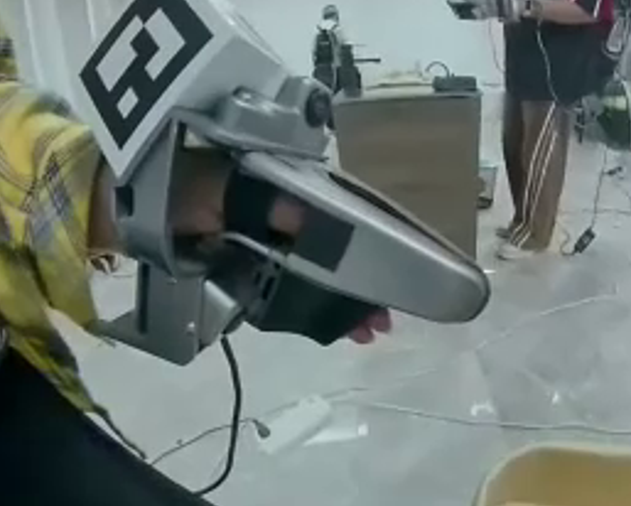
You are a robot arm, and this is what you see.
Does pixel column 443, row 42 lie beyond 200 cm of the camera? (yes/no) Yes.
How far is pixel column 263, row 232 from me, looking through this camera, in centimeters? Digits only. 15.9
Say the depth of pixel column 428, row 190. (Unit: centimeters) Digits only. 130.4
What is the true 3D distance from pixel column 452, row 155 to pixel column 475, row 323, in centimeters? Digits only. 59.9
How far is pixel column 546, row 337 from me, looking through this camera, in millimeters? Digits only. 1098
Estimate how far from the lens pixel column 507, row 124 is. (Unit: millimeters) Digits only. 1537
